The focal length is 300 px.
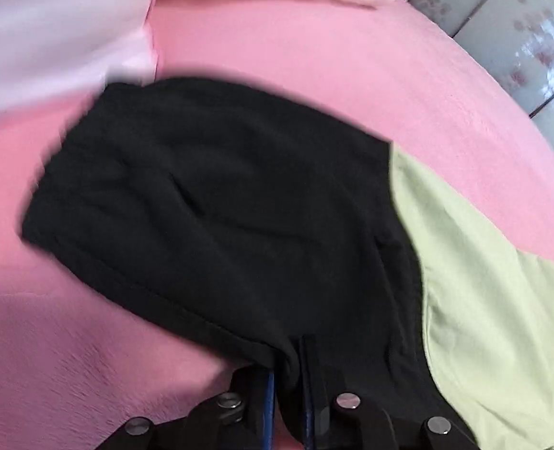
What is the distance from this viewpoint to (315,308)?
122 mm

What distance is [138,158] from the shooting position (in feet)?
0.45

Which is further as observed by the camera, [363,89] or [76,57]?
[363,89]

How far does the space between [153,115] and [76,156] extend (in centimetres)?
5.1

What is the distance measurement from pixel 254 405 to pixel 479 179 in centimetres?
31.2

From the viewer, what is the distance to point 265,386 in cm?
8.2

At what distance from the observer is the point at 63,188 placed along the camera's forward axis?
0.12m

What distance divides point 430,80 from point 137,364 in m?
0.49

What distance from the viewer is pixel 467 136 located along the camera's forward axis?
0.31 m

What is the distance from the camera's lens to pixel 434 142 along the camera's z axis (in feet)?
0.83

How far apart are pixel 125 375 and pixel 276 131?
0.15 m

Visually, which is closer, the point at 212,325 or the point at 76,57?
the point at 212,325

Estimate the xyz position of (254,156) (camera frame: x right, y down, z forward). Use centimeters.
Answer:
(-1.2, -3.7, 15.3)

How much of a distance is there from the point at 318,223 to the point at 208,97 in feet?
0.35

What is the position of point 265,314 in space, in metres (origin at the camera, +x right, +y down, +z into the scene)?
(-0.004, 0.035, 0.111)

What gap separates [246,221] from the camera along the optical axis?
13.7cm

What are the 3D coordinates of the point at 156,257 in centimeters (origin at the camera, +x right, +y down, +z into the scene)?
(-4.9, 1.2, 11.3)

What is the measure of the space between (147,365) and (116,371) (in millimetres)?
13

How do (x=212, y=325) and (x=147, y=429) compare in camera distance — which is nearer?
(x=147, y=429)

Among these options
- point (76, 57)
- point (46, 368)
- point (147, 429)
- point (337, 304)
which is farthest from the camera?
point (76, 57)

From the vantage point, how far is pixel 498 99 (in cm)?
62.7

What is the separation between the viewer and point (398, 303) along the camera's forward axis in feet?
0.43

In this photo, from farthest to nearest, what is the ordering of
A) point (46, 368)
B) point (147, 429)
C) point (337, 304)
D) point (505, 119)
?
point (505, 119)
point (337, 304)
point (46, 368)
point (147, 429)
